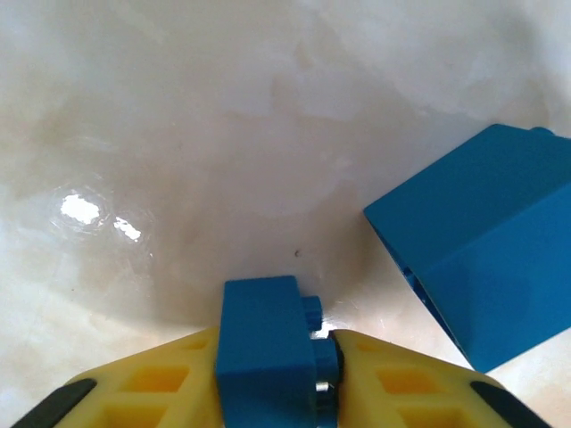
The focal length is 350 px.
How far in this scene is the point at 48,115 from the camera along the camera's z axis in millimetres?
75

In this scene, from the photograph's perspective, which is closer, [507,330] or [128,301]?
[507,330]

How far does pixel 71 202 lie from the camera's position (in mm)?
83

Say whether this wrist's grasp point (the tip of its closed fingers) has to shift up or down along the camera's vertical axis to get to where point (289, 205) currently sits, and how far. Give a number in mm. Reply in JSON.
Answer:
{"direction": "up", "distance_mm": 37}

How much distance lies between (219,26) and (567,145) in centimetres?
7.1

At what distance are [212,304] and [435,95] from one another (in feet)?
0.256

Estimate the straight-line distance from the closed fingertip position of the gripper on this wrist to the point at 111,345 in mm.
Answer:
49

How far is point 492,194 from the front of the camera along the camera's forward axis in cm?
6.7

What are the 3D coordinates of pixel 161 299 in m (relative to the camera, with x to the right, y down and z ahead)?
(-0.032, 0.022, 0.095)

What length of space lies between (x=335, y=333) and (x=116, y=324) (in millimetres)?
60

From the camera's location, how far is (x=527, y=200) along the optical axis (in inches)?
2.40

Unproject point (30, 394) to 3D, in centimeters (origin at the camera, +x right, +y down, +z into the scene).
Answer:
(-7.4, 5.3, 10.3)

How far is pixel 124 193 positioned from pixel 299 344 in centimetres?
5.3

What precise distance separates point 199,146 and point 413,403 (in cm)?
6.6

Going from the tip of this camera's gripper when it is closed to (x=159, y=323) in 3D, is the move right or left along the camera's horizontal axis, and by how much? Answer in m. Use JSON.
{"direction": "left", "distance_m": 0.035}

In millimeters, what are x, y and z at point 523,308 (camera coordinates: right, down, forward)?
(47, 18, 67)

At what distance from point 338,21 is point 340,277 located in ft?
0.208

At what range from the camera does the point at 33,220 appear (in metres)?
0.084

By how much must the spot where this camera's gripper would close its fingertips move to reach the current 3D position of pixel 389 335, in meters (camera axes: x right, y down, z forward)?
(0.033, 0.002, 0.014)

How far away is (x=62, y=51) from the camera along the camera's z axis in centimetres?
7.1

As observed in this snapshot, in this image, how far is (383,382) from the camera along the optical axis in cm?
6.9

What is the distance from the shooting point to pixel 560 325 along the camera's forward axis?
6.9cm

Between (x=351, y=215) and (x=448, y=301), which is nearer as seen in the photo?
(x=448, y=301)

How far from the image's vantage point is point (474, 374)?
6.6cm

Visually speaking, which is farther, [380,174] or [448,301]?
[380,174]
